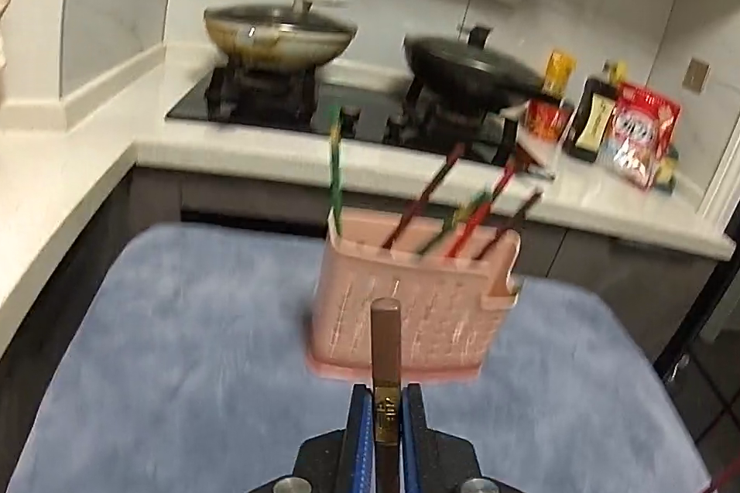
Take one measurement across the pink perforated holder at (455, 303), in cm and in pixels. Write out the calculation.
Real span ≈ 18.1 cm
Opposite edges: (317, 289), (507, 313)
Span in the image = √((507 − 317)² + (313 − 289)²) = 192 px
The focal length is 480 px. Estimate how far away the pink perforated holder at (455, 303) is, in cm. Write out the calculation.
Distance = focal length × real span / span in the image = 480 × 18.1 / 192 = 45.2 cm
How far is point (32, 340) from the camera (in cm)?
39.5
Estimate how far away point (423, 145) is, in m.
0.876
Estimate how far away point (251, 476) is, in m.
0.336
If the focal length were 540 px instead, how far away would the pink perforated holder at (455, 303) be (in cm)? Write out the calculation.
Distance = focal length × real span / span in the image = 540 × 18.1 / 192 = 50.9 cm
